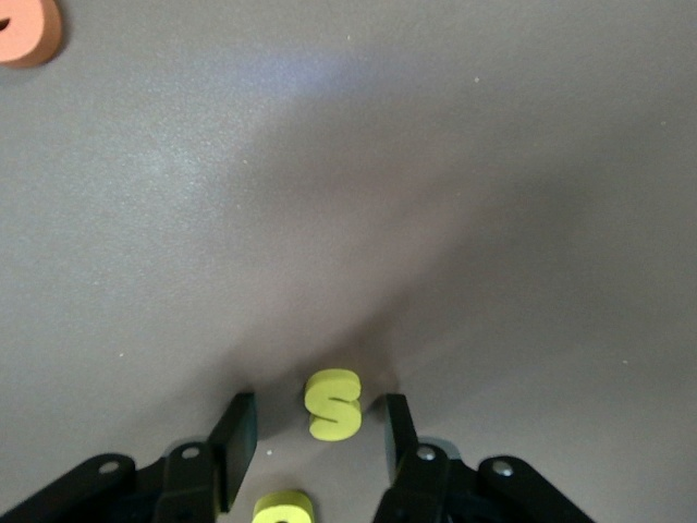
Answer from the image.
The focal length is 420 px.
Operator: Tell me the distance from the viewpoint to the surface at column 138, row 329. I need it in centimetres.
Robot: 14.8
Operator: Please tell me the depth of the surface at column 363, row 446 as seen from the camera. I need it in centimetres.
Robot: 16.2
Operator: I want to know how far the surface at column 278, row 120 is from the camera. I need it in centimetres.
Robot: 13.4
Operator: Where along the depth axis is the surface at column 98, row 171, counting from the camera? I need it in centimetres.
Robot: 13.5
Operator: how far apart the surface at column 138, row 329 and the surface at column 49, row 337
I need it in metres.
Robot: 0.032
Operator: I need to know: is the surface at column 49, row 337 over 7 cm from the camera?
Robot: Yes.
